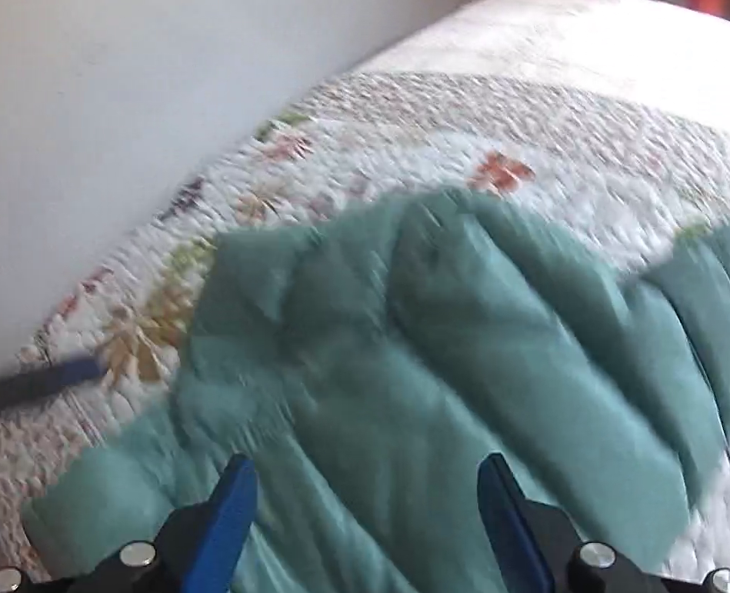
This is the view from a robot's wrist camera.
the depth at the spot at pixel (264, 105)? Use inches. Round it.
47
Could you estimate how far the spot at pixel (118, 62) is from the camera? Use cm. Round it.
85
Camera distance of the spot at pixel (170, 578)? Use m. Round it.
0.06
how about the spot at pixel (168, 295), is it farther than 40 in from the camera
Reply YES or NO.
NO
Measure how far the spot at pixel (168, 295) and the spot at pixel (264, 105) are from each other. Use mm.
881
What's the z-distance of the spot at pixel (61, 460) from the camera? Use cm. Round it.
36
